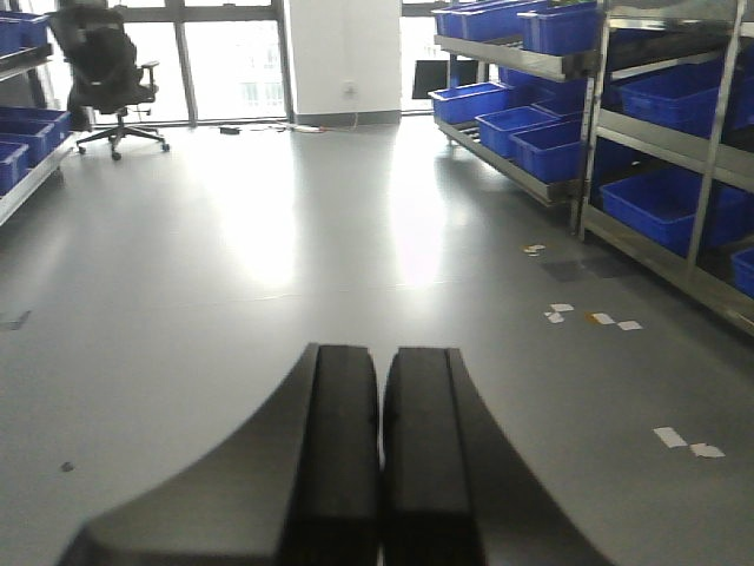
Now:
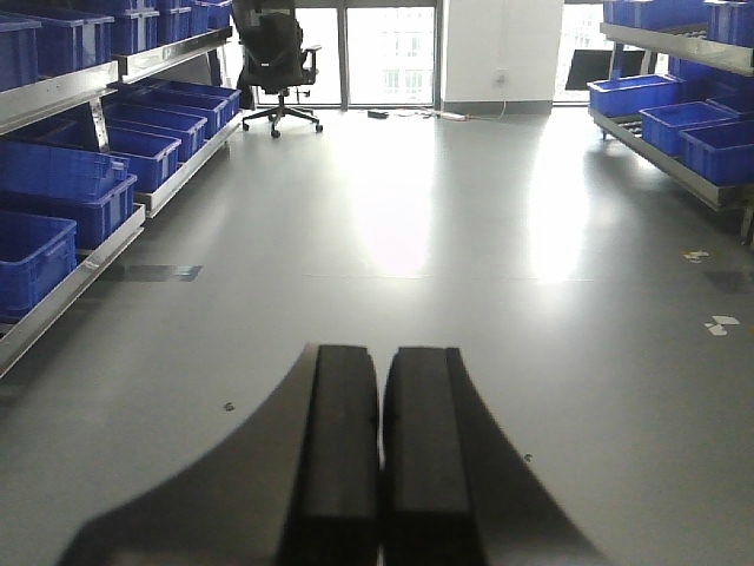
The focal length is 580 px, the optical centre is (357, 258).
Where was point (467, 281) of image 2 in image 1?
[332, 295]
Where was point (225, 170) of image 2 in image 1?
[58, 199]
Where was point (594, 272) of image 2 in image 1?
[451, 274]
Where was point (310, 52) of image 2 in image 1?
[146, 68]
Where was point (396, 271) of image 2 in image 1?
[259, 293]
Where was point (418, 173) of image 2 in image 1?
[276, 189]
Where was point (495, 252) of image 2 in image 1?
[358, 263]
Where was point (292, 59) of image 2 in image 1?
[127, 76]
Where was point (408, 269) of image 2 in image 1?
[271, 289]
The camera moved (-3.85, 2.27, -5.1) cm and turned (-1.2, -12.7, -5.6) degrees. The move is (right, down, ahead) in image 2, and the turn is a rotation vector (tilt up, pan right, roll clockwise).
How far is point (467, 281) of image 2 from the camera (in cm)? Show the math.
Match in image 1: (332, 295)
Lens distortion: small
Without the rotation = (332, 295) rotated by (1.2, 12.7, 5.6) degrees = (458, 287)
Shift in x = 458 − 467 = -9 px, too small to triangulate
Estimated depth ≈ 214.6 cm
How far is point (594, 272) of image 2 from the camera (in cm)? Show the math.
Match in image 1: (451, 274)
Lens distortion: small
Without the rotation = (451, 274) rotated by (1.2, 12.7, 5.6) degrees = (588, 279)
Shift in y = 279 − 272 = 7 px, too small to triangulate
Estimated depth ≈ 218.7 cm
